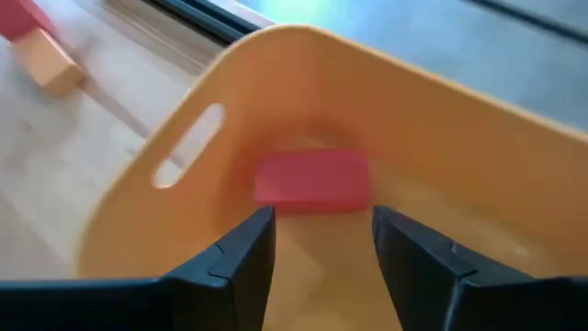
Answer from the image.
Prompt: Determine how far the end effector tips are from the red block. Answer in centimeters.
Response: roughly 4.9 centimetres

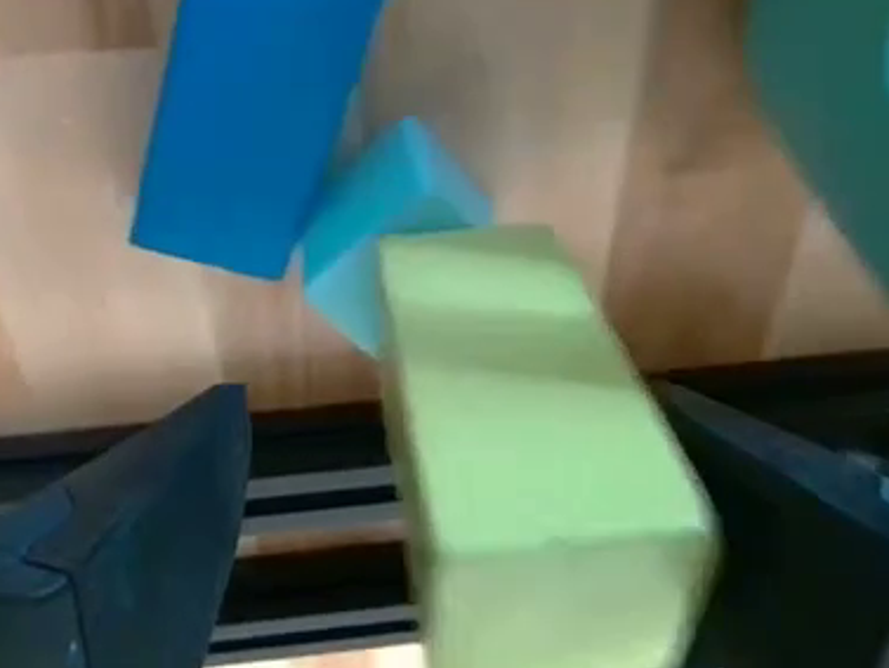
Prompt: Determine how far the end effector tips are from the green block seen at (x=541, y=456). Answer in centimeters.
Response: roughly 2.6 centimetres

